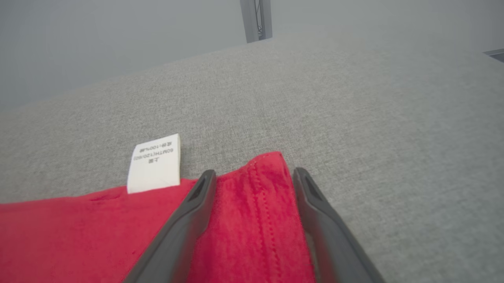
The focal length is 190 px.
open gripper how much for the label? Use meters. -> ~0.027 metres.
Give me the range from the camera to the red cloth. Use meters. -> ~0.087 metres.
